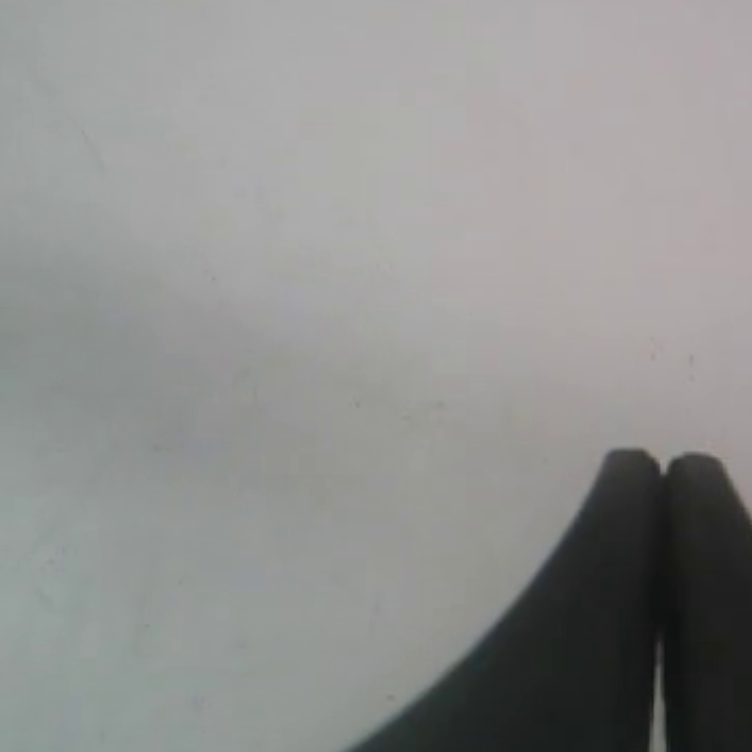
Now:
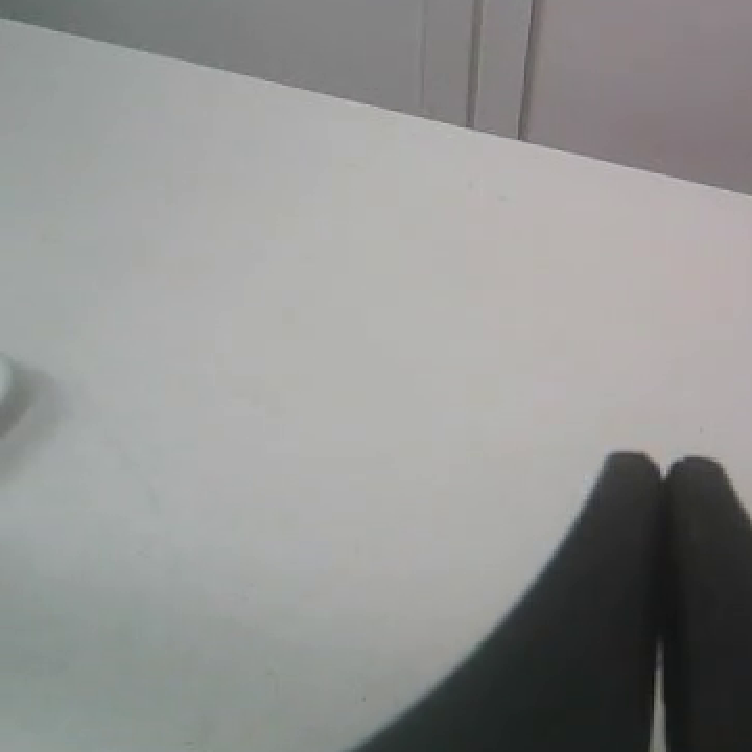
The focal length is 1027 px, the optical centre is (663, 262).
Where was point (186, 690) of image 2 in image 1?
[128, 400]
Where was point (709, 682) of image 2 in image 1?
on the gripper
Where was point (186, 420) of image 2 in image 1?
[103, 66]
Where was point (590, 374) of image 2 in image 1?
[602, 24]
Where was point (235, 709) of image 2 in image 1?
[185, 422]
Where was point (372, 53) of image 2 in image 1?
out of view
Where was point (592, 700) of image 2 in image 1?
on the gripper
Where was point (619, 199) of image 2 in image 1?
out of view
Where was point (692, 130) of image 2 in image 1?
out of view
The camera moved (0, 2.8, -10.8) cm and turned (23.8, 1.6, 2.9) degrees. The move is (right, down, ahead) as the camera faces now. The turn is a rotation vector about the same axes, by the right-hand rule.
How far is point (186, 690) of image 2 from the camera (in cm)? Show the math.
Match in image 1: (128, 400)
Lens distortion: small
Without the rotation = (128, 400) rotated by (-23.8, -1.6, -2.9) degrees = (16, 933)
Shift in y = 933 − 690 = 243 px
Pixels from centre = 933 − 262 = 671 px
Depth = (focal length × move down − pixels from centre × move ahead) ÷ shift = (1027 × 2.8 − 671 × (-10.8)) ÷ 243 = (2875.6 − (-7246.8)) ÷ 243 = 10122.4 ÷ 243 = 41.7 cm
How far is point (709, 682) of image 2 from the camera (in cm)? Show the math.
Match in image 1: it moves with the camera, so can't triangulate
Estimated depth ≈ 7.3 cm
